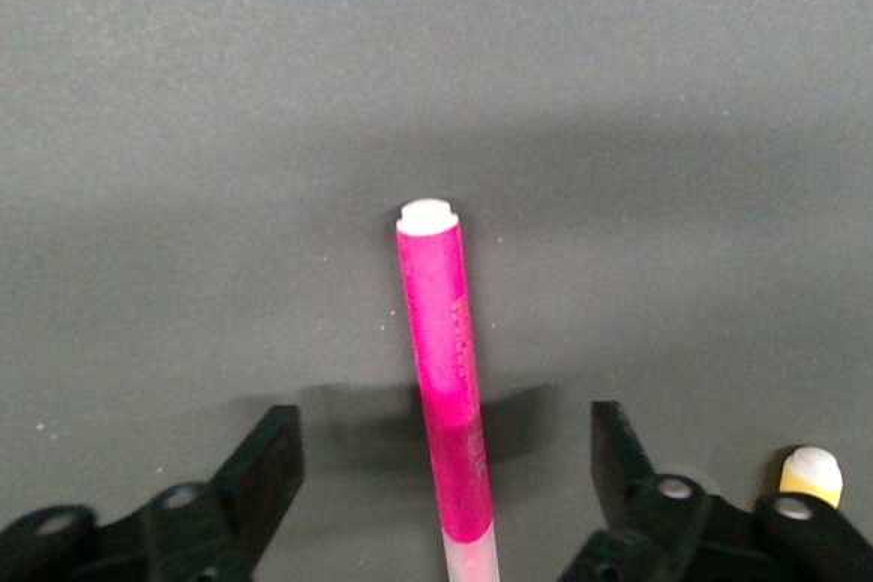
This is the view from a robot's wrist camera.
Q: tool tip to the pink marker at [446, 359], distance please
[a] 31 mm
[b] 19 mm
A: a
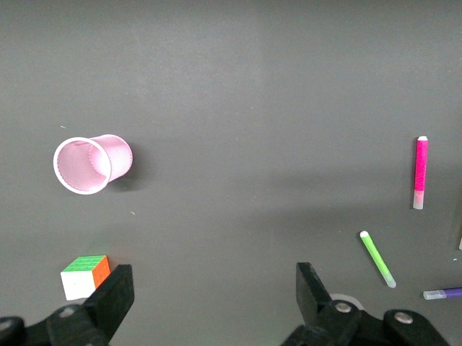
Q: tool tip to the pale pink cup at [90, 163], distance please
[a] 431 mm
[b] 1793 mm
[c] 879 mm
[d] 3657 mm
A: a
